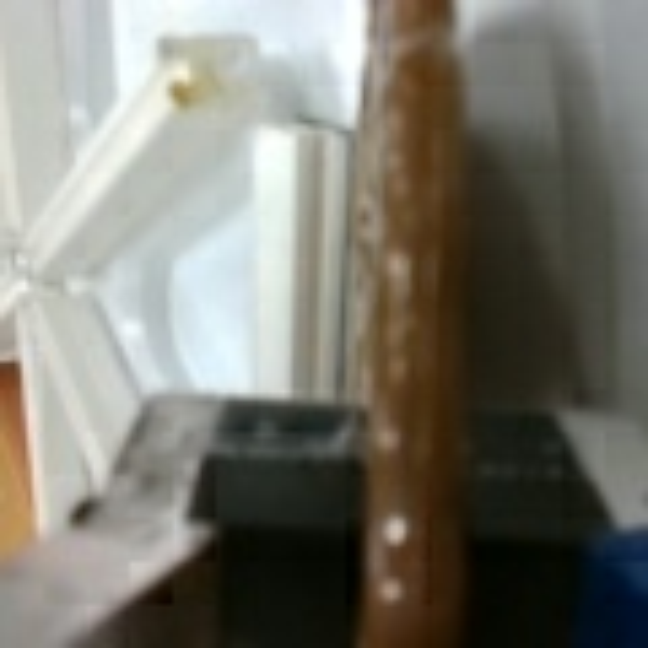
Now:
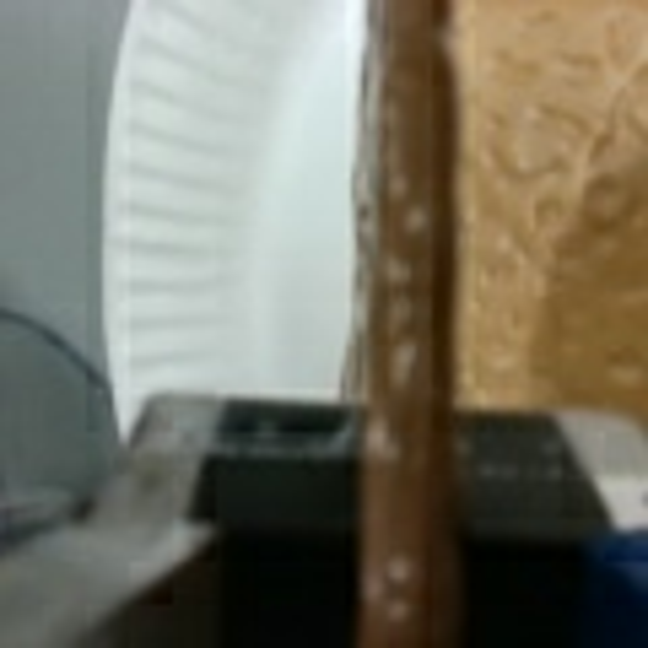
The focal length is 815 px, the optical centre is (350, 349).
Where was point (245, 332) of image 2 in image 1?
out of view
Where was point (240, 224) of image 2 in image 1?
out of view
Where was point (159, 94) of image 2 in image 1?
out of view
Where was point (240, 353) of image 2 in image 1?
out of view
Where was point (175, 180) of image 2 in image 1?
out of view
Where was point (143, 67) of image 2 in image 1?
out of view
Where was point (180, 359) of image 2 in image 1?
out of view
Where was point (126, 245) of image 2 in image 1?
out of view
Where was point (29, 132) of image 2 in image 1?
out of view
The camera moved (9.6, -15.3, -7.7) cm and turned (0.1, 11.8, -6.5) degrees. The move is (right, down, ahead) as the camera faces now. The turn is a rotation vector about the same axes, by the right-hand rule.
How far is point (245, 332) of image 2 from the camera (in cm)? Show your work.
Same point in image 1: out of view, so can't triangulate
Estimated depth ≈ 18.6 cm
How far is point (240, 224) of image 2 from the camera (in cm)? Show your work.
Same point in image 1: out of view, so can't triangulate
Estimated depth ≈ 18.3 cm
